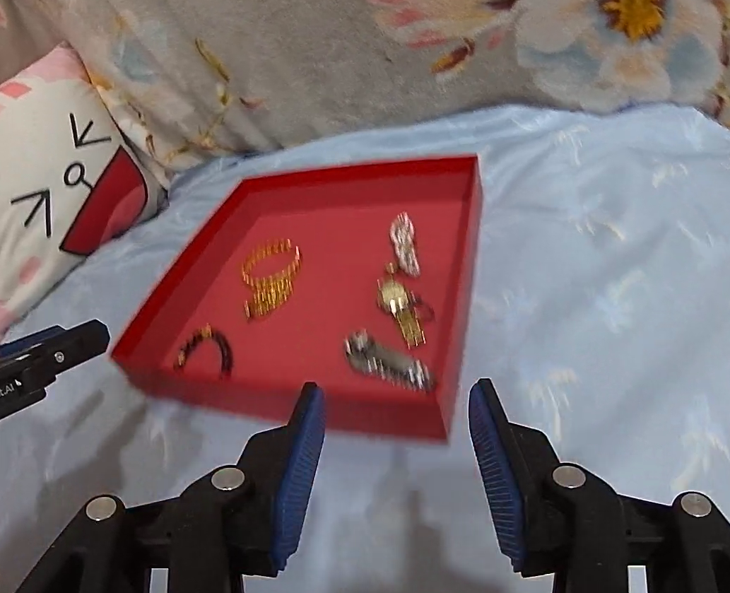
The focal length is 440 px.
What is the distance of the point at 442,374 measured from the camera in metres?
0.20

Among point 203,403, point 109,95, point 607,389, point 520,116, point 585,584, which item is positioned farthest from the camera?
point 109,95

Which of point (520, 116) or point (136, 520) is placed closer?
point (136, 520)

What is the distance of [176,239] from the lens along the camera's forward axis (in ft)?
1.55

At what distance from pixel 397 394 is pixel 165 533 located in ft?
0.48

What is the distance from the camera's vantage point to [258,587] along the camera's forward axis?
7.35 inches

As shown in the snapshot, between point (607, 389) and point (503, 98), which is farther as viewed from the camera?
point (503, 98)

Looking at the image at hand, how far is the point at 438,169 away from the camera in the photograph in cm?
37.1

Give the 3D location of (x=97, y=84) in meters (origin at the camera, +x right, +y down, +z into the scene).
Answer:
(-0.455, -0.348, 0.571)

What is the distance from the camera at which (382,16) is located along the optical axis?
381 millimetres

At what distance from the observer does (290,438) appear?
0.309 ft

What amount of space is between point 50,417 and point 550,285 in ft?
1.44

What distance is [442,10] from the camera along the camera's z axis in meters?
0.36

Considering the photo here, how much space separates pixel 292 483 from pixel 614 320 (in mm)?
242

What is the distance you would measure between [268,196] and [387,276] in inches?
7.13

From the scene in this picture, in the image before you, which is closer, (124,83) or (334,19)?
(334,19)

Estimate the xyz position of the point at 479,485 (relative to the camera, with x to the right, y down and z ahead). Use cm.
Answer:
(5.7, 9.7, 20.5)

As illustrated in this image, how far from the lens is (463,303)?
0.27 metres

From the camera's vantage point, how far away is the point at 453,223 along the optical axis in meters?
0.37

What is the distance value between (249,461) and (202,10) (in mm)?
515

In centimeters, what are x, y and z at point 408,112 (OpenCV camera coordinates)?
(4.8, -21.4, 47.8)

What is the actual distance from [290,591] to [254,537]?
0.517 feet

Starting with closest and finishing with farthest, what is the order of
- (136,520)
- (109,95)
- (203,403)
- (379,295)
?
(136,520) < (203,403) < (379,295) < (109,95)
